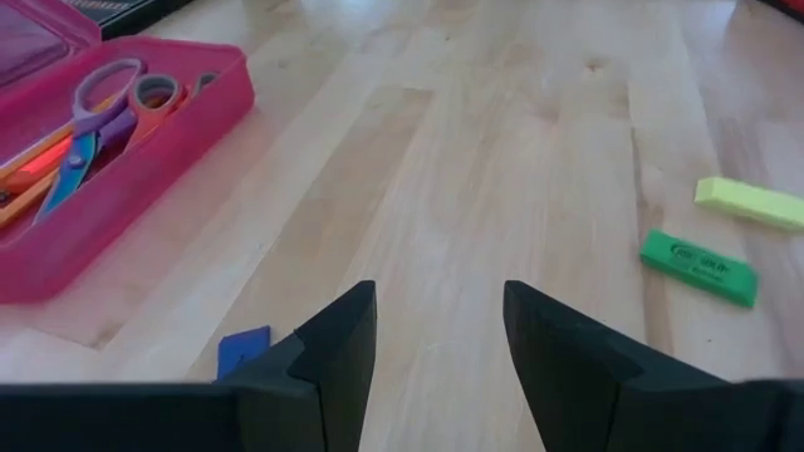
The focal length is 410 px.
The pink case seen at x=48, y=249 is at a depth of 19.5 centimeters.
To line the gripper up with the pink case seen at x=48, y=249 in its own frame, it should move 18.3 centimeters to the left and 2.0 centimeters down.
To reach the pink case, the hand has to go left.
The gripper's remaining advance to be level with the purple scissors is 19.3 centimeters.
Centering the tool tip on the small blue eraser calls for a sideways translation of 8.0 centimeters to the left.
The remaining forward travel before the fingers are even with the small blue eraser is 5.2 centimeters.
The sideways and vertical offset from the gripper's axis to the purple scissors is 22.4 centimeters to the left and 2.7 centimeters up.
